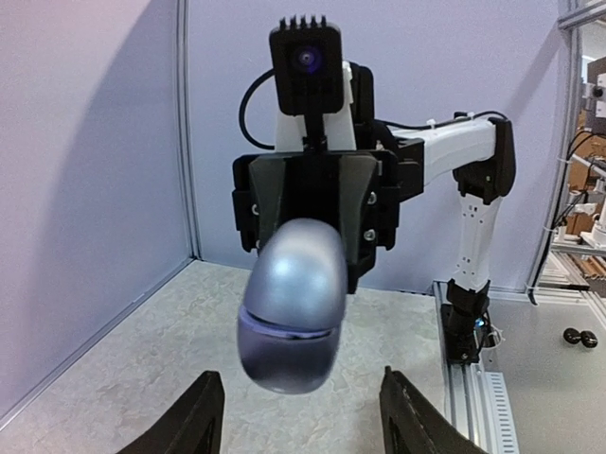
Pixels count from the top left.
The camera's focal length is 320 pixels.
Out of the surface at (35, 311) and the surface at (110, 427), closest to the camera is the surface at (110, 427).
The estimated depth of the surface at (474, 361) from the camera is 0.538 m.
From the viewpoint of this photo, the surface at (365, 169) is 0.156 m away.
The camera is separated from the surface at (485, 96) by 0.635 m.
The distance from the surface at (35, 311) to the surface at (53, 131) is 0.346 m.
